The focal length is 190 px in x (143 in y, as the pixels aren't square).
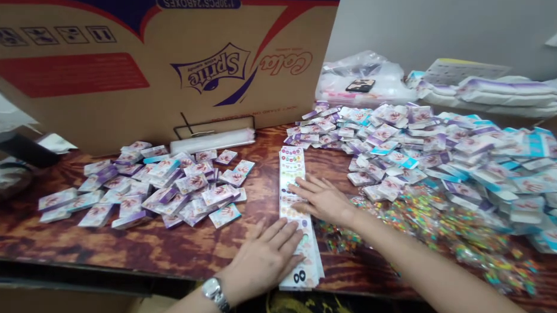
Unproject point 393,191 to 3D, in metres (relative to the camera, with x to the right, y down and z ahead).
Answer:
(0.271, 0.105, 0.469)

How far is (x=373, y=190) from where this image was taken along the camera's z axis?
488mm

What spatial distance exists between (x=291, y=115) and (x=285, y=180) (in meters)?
0.320

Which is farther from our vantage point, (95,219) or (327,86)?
(327,86)

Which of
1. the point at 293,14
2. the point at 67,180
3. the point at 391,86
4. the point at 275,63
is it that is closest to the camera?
the point at 293,14

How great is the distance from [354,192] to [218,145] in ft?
1.379

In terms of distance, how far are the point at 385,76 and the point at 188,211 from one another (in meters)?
0.869

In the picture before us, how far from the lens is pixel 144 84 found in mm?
373

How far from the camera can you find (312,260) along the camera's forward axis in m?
0.361

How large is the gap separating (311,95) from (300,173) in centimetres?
34.1

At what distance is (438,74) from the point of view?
0.600 m

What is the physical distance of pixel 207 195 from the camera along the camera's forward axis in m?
0.421

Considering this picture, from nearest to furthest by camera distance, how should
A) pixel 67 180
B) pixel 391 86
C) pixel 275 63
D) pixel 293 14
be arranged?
pixel 293 14 → pixel 275 63 → pixel 67 180 → pixel 391 86

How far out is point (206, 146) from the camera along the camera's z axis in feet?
1.842

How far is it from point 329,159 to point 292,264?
1.164ft

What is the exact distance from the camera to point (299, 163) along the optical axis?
0.501 meters

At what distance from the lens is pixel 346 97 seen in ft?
2.036

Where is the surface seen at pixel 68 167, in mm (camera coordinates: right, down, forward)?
(-605, 39, 536)

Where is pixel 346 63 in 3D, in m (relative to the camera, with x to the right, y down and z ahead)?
(0.297, -0.530, 0.742)

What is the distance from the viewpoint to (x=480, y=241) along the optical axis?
432mm

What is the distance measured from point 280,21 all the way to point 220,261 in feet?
2.132

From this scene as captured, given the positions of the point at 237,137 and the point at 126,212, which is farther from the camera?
the point at 237,137
